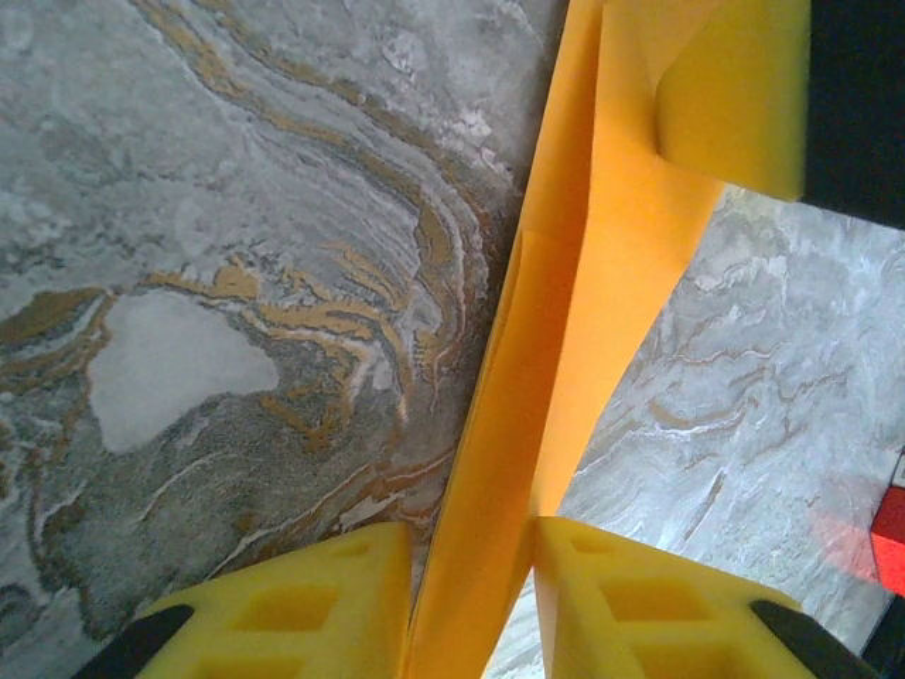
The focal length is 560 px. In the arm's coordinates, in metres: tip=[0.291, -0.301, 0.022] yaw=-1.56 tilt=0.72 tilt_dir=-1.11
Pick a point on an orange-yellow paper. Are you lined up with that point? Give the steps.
Orange-yellow paper: at (596, 282)
Spot straight below the gripper: (447, 535)
Gap right in the image ≈ 0.033 m
Gap up in the image ≈ 0.044 m
Image right, in the arm's axes = (cos(yaw), sin(yaw)) = (cos(-1.56), sin(-1.56)) = (0.011, -1.000)
Image up, in the arm's axes = (-sin(yaw), cos(yaw)) = (1.000, 0.011)
Move = gap right × image right + gap up × image up = 0.033 × (0.011, -1.000) + 0.044 × (1.000, 0.011) = (0.044, -0.033) m
Goal = tip + move = (0.291, -0.301) + (0.044, -0.033) = (0.335, -0.334) m
Length of the move = √(0.044² + (-0.033)²) = 0.055 m
Lined up (within 0.02 m)? 0.055 ≥ 0.02, so no
